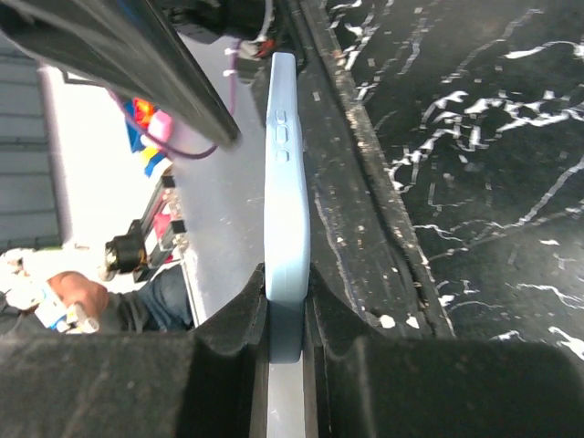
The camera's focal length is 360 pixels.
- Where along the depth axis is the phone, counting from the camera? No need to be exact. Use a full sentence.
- In this image, the depth of the phone is roughly 101 millimeters.
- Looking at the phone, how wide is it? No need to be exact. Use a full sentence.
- The phone is roughly 12 millimeters across.
